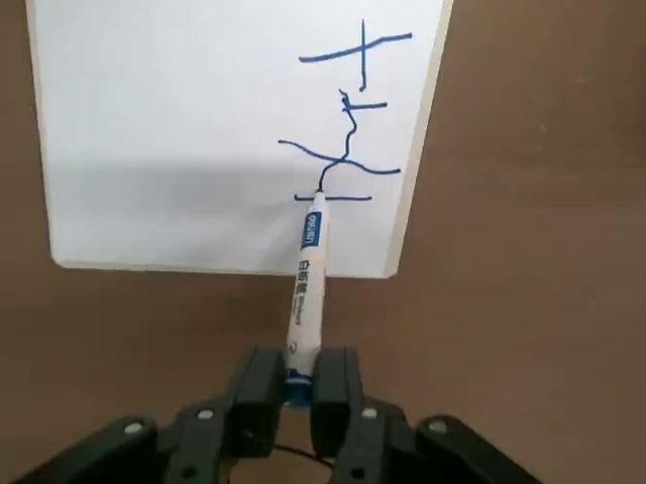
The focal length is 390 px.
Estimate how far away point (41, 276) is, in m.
0.234
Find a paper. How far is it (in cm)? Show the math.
Location: (201, 122)
Edges: (41, 138), (423, 138)
Apparent size = 423 − 41 = 382 px
Physical size ≈ 22.2 cm
Distance from the camera = focal length × physical size ÷ apparent size = 390 × 22.2 ÷ 382 = 22.7 cm
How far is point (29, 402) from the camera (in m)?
0.260
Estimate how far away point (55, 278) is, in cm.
23.6
